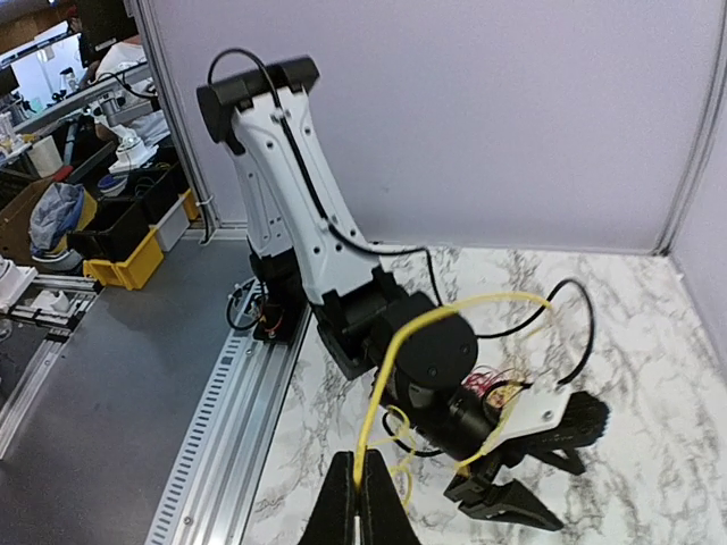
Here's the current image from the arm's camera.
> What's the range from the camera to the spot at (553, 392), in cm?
around 23.9 cm
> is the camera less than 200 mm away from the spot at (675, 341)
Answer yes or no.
no
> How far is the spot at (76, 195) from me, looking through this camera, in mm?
around 1238 mm
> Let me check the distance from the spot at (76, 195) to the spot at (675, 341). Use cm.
around 181.9 cm
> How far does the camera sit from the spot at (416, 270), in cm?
around 69.1 cm
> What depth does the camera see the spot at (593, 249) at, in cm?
around 73.4 cm
